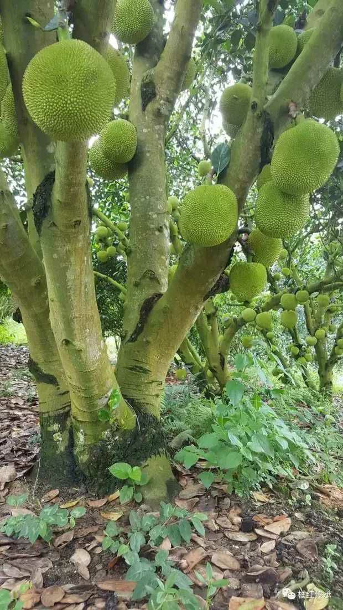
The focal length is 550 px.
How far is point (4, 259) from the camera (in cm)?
217.8
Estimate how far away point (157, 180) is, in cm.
260.2
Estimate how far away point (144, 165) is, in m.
2.600
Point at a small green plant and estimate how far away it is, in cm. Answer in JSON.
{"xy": [130, 479], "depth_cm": 213.5}
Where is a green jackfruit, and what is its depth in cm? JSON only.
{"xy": [68, 90], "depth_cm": 139.3}
